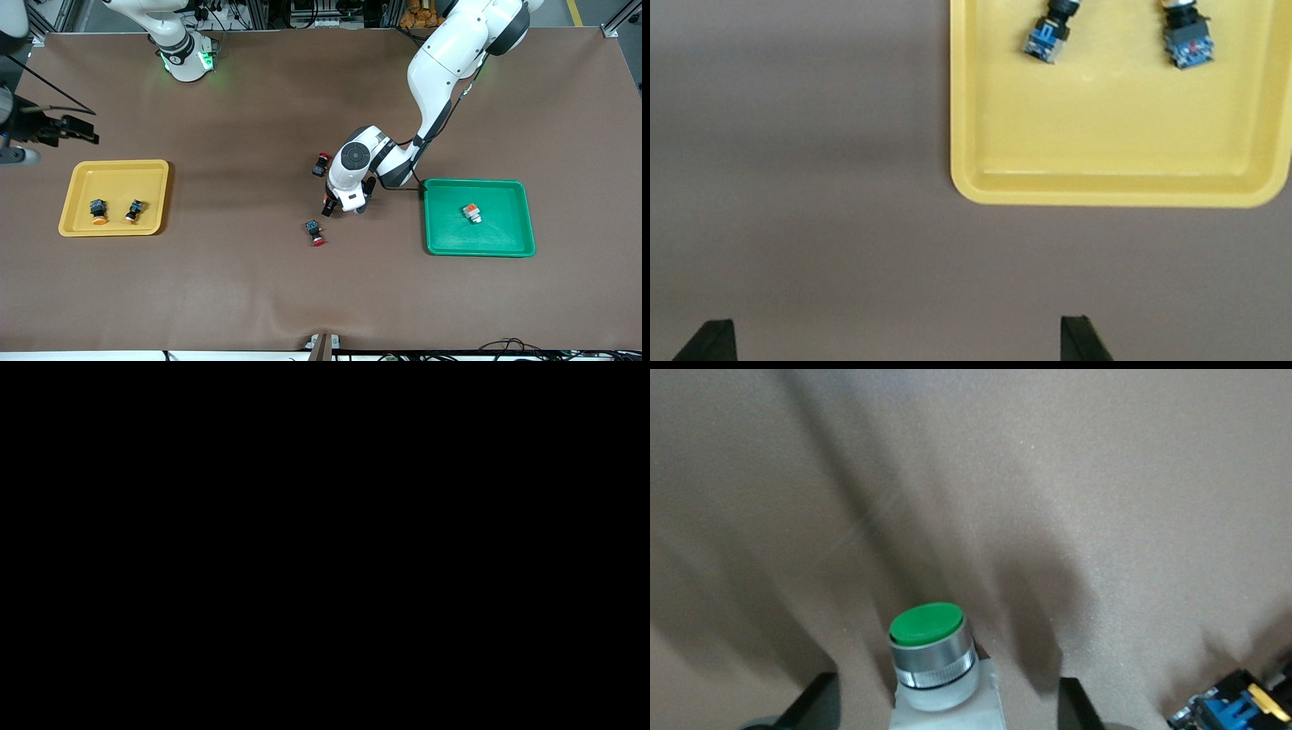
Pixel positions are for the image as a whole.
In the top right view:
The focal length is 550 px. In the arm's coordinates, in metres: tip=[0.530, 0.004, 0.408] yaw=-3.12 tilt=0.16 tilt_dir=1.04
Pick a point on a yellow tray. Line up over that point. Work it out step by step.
Yellow tray: at (1117, 188)
Where the gripper would land: (953, 86)
Gap right in the picture ≈ 0.167 m
Gap up in the picture ≈ -0.105 m
Picture right, in the arm's axes = (cos(yaw), sin(yaw)) = (cos(-3.12), sin(-3.12)) = (-1.000, -0.022)
Picture up, in the arm's axes = (-sin(yaw), cos(yaw)) = (0.022, -1.000)
Move = gap right × picture right + gap up × picture up = 0.167 × (-1.000, -0.022) + (-0.105) × (0.022, -1.000) = (-0.169, 0.101) m
New position = tip + move = (0.530, 0.004) + (-0.169, 0.101) = (0.361, 0.105) m
Distance to move = √((-0.169)² + 0.101²) = 0.197 m
Already lined up (within 0.02 m)? 0.197 ≥ 0.02, so no
